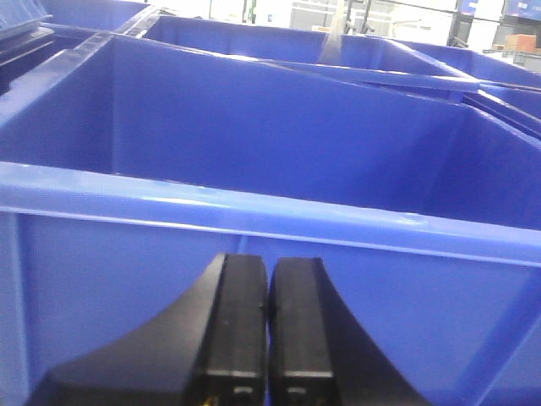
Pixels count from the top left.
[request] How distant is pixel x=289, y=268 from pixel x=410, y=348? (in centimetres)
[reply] 21 cm
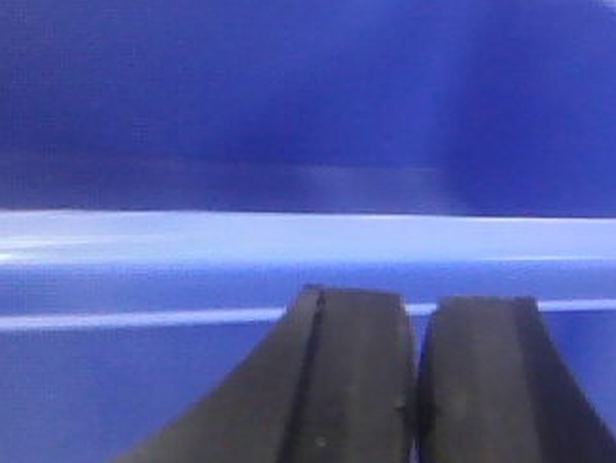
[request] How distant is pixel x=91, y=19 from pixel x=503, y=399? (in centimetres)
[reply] 41 cm
